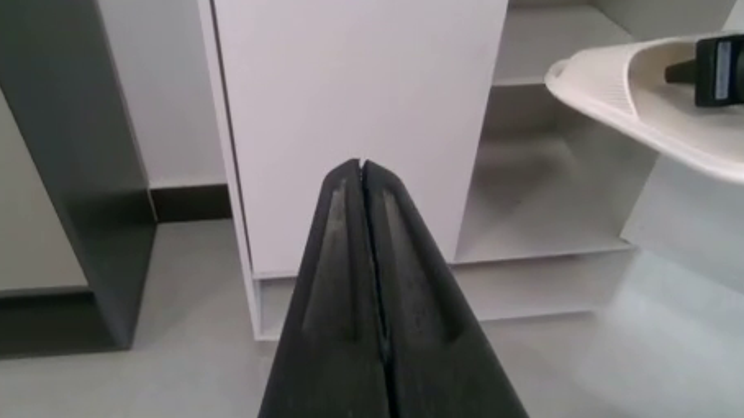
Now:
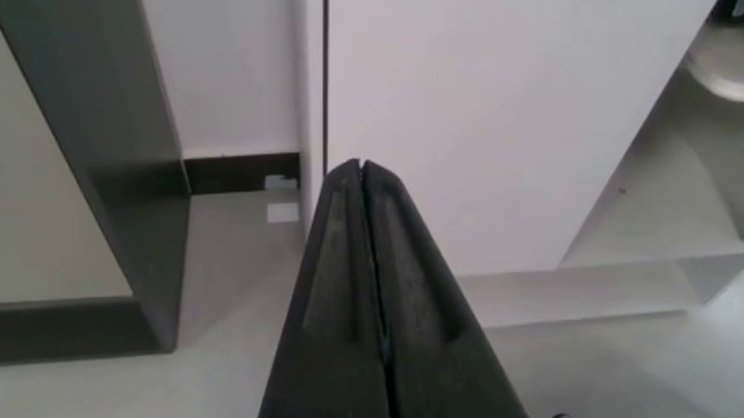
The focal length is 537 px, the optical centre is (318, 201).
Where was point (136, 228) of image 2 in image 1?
[94, 228]
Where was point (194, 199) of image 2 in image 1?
[160, 227]
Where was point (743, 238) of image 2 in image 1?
[618, 236]
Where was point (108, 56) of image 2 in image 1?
[76, 85]
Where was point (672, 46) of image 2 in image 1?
[486, 55]
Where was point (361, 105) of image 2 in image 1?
[257, 106]
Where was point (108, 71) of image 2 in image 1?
[75, 96]
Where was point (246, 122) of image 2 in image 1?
[204, 156]
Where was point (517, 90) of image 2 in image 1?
[375, 92]
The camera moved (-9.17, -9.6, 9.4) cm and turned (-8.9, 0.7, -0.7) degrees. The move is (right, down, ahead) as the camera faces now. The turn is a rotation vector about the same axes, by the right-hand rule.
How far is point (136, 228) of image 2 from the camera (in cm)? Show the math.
Same point in image 1: (94, 228)
Lens distortion: small
Without the rotation = (94, 228) rotated by (8.9, -0.7, 0.7) degrees = (85, 141)
Parallax in y = 141 − 228 = -87 px
Pixels from centre = 141 − 201 = -60 px
Depth = (focal length × move down − pixels from centre × move ahead) ÷ parallax = (537 × (-9.6) − (-60) × 9.4) ÷ (-87) = (-5155.2 − (-564)) ÷ (-87) = -4591.2 ÷ (-87) = 52.8 cm
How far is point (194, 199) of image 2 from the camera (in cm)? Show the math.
Same point in image 1: (160, 227)
Lens distortion: small
Without the rotation = (160, 227) rotated by (8.9, -0.7, 0.7) degrees = (152, 141)
Parallax in y = 141 − 199 = -58 px
Pixels from centre = 141 − 201 = -60 px
Depth = (focal length × move down − pixels from centre × move ahead) ÷ parallax = (537 × (-9.6) − (-60) × 9.4) ÷ (-58) = (-5155.2 − (-564)) ÷ (-58) = -4591.2 ÷ (-58) = 79.2 cm
